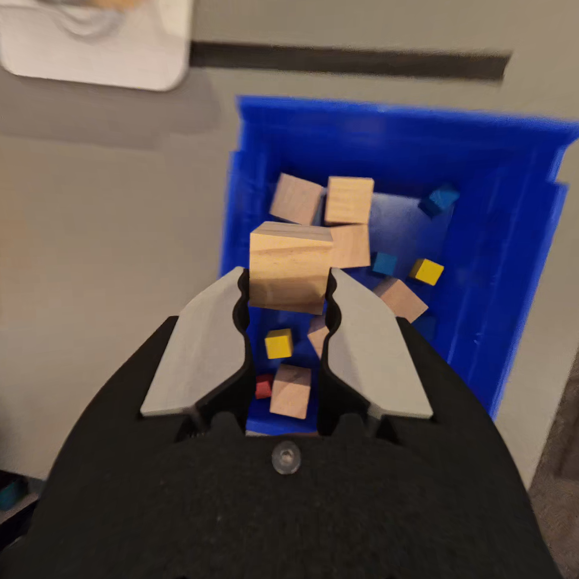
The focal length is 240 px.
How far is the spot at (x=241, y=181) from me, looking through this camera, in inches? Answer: approx. 7.1in
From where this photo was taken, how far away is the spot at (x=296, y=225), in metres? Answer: approx. 0.142m
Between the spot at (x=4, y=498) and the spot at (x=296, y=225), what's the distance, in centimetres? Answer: approx. 227.3cm
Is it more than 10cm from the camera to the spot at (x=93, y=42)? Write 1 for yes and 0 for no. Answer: 1
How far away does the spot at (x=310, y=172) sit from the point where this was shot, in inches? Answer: approx. 9.9in
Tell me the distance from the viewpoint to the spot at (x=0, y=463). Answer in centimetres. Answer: approx. 38.4cm
